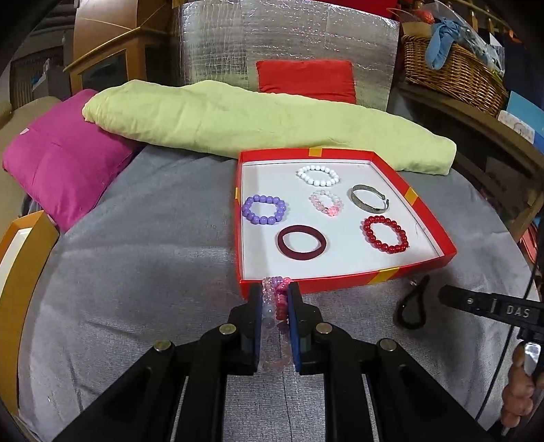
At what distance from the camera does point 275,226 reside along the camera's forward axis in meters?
0.25

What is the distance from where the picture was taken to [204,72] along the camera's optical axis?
0.75 meters

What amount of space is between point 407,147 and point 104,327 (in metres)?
0.61

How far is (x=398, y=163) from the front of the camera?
39.1cm

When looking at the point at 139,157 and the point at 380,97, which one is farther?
the point at 380,97

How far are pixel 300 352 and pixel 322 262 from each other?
0.487 feet

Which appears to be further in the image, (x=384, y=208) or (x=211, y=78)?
(x=211, y=78)

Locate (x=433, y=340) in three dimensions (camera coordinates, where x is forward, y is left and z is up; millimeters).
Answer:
(137, -162, -115)

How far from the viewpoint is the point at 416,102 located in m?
0.78

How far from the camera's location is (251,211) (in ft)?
0.89

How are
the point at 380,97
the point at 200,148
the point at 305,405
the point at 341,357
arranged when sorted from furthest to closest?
the point at 380,97 > the point at 200,148 > the point at 305,405 > the point at 341,357

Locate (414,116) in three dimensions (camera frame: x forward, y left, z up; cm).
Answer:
(84.8, -76.5, 58.0)

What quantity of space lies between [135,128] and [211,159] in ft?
0.55

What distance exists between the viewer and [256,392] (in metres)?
0.12

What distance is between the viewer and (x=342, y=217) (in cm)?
26.4

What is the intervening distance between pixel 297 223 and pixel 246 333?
188 millimetres

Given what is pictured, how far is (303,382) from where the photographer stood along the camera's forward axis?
0.12 metres

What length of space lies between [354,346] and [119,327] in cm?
20.4

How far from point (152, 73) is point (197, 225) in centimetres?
83.1

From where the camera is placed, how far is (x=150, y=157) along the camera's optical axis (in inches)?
14.86

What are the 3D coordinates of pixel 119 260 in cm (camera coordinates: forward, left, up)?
(20.5, 18.7, -4.5)

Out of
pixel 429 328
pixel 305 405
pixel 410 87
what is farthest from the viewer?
pixel 410 87
